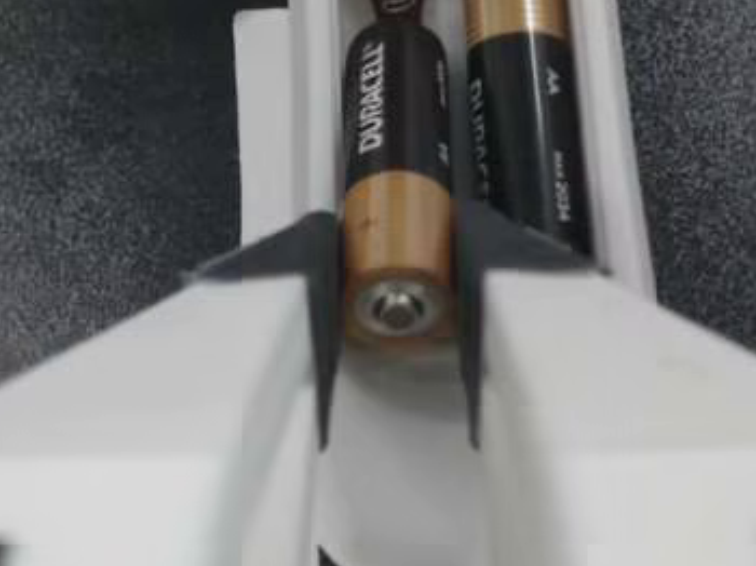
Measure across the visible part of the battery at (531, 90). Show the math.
True span ≈ 1.4 cm
Endpoints: (470, 97), (575, 86)
Span in the image = √((575 - 470)² + (97 - 86)²) = 106 px
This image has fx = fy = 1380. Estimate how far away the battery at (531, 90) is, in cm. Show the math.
Distance = focal length · true span / span in the image = 1380 · 1.4 / 106 = 18.2 cm
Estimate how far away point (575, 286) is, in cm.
10.0
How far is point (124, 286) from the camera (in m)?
0.193
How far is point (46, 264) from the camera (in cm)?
19.5
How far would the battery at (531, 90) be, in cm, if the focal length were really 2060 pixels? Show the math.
Distance = focal length · true span / span in the image = 2060 · 1.4 / 106 = 27.2 cm
